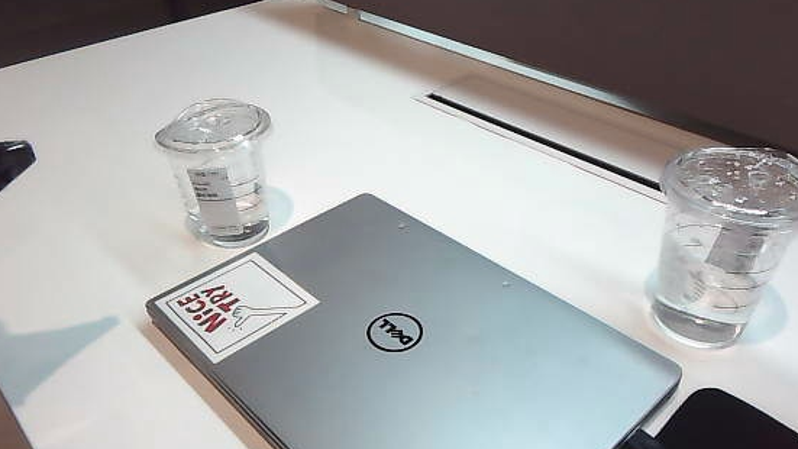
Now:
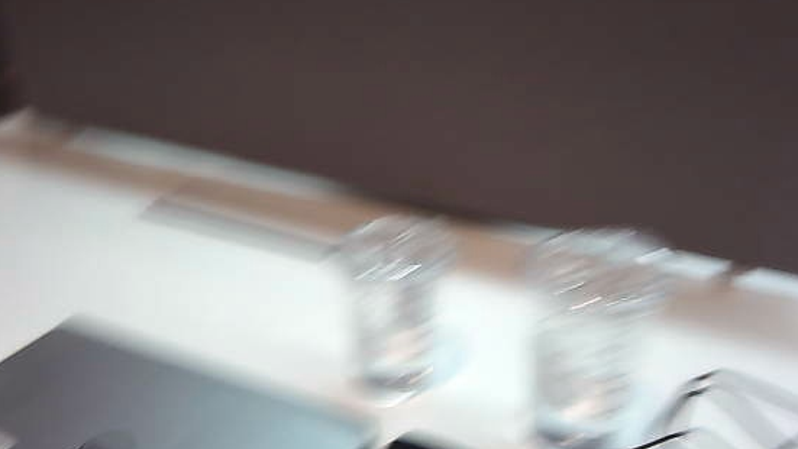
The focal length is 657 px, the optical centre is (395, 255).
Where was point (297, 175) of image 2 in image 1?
[584, 81]
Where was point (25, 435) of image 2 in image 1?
[328, 296]
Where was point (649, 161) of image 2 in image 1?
out of view
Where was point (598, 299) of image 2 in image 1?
out of view
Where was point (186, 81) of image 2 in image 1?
out of view
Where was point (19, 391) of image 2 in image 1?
[322, 255]
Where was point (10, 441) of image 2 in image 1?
[314, 299]
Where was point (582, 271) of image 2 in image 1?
out of view
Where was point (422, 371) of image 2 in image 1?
[730, 322]
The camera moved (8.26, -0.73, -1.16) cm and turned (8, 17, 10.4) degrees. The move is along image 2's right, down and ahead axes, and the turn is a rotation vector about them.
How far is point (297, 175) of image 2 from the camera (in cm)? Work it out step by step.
Same point in image 1: (584, 81)
Lens distortion: small
Without the rotation = (584, 81) rotated by (-8, -17, -10.4) degrees = (358, 168)
Parallax in x = 358 - 297 = 61 px
Pixels from centre = 358 - 395 = -37 px
Depth = (focal length * move right - pixels from centre * move ahead) / parallax = (657 * 8.26 - (-37) * (-1.16)) / 61 = (5426.82 - 42.92) / 61 = 5383.9 / 61 = 88.3 cm
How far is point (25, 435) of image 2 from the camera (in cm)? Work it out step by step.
Same point in image 1: (328, 296)
Lens distortion: small
Without the rotation = (328, 296) rotated by (-8, -17, -10.4) degrees = (134, 428)
Parallax in x = 134 - 25 = 109 px
Pixels from centre = 134 - 395 = -261 px
Depth = (focal length * move right - pixels from centre * move ahead) / parallax = (657 * 8.26 - (-261) * (-1.16)) / 109 = (5426.82 - 302.76) / 109 = 5124.06 / 109 = 47.0 cm
